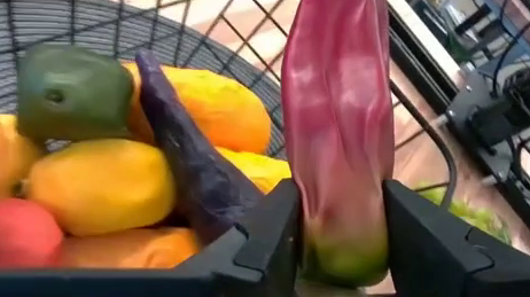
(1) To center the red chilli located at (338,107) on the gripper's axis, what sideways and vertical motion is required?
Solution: 0.1 in to the left, then 1.1 in up
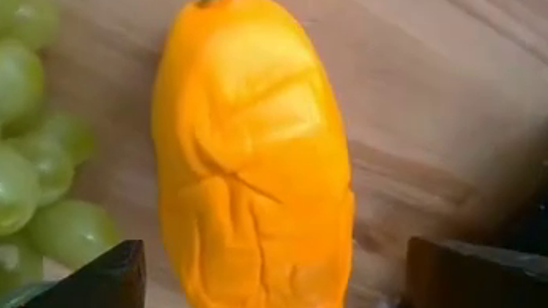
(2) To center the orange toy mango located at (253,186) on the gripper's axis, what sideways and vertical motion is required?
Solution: 0.2 in to the left, then 0.5 in up
